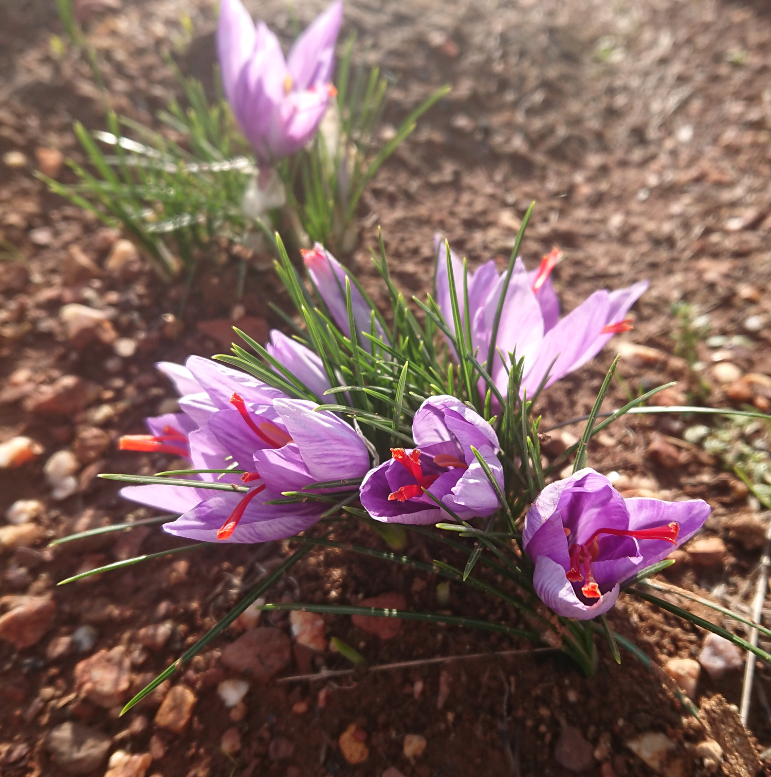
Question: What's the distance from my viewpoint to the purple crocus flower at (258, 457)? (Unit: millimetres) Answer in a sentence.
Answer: In this image, the depth of the purple crocus flower at (258, 457) is roughly 175 millimetres.

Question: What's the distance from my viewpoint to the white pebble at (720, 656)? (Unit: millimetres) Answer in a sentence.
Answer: In this image, the depth of the white pebble at (720, 656) is roughly 210 millimetres.

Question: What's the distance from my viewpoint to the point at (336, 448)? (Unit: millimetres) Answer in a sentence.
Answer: In this image, the depth of the point at (336, 448) is roughly 177 millimetres.

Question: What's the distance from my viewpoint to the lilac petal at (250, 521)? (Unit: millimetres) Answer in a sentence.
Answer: In this image, the depth of the lilac petal at (250, 521) is roughly 183 millimetres.

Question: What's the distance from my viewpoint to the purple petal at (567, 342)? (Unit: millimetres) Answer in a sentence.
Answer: In this image, the depth of the purple petal at (567, 342) is roughly 198 millimetres.

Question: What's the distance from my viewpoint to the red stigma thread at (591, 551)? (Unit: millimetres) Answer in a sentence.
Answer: In this image, the depth of the red stigma thread at (591, 551) is roughly 181 millimetres.

